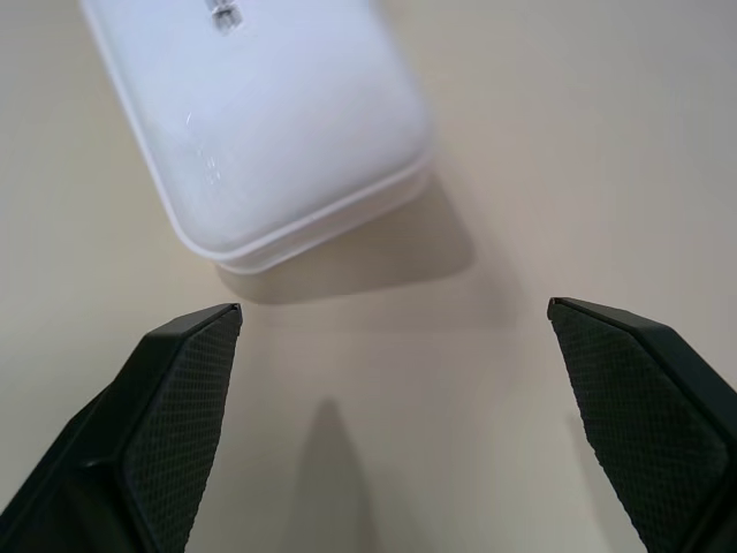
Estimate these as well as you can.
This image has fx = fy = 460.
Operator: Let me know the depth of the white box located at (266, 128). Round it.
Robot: Roughly 0.12 meters
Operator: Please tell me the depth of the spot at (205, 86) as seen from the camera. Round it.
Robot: Roughly 0.12 meters
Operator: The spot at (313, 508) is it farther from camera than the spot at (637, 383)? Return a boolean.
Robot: True
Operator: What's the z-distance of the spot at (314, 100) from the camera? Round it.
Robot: Roughly 0.12 meters
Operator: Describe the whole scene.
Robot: A white box-like object with rounded corners sits on a plain, pale beige surface, partly cut off by the top edge of the photo. Two black gripper fingers with textured inner faces reach in from the lower left and lower right. Soft shadows fall on the surface below the object and between the fingers.
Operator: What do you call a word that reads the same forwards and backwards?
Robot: A palindrome
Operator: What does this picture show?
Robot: It shows an open black gripper over a pale surface with a white, rounded box-like object on it.
